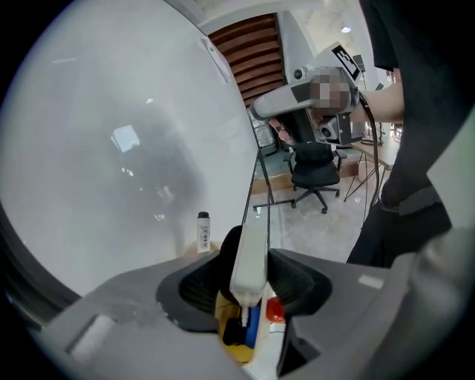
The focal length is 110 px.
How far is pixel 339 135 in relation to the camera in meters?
0.126

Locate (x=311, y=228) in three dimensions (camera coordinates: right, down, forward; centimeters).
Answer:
(84.4, 42.7, 116.7)

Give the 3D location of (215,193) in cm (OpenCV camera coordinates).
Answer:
(-5.8, 0.1, 26.4)

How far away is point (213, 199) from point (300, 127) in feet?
0.734

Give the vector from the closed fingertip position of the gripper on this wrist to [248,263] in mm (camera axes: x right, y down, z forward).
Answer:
(-1, 7, -23)

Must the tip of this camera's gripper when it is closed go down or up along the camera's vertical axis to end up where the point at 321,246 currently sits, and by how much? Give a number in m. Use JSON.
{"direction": "down", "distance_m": 0.518}

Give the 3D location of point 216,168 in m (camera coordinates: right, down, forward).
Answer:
(-0.061, -0.066, 0.288)

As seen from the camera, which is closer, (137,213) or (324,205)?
(137,213)

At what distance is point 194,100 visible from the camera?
22.0 centimetres

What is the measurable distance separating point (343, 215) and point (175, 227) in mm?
1662

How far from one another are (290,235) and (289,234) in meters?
0.020

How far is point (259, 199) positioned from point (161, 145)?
172.6 centimetres

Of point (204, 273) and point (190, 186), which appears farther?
point (190, 186)

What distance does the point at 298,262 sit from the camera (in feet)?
0.222

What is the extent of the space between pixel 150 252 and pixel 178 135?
0.613 ft

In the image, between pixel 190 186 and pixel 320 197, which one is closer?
pixel 190 186

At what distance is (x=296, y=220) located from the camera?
4.353 ft

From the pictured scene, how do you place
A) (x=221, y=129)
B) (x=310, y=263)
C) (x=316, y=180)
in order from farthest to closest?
(x=316, y=180)
(x=221, y=129)
(x=310, y=263)

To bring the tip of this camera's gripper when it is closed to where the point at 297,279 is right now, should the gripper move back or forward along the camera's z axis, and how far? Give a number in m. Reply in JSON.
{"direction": "back", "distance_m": 0.047}

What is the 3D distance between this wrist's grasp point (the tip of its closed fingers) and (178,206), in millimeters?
118

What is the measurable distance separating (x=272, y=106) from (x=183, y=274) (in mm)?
193

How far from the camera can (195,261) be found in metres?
0.076

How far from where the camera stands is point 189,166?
0.636 ft

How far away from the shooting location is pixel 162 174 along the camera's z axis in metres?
0.139

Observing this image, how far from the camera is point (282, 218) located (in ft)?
4.667

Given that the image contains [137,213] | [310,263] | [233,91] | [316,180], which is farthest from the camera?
[316,180]

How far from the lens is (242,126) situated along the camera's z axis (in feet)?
2.068
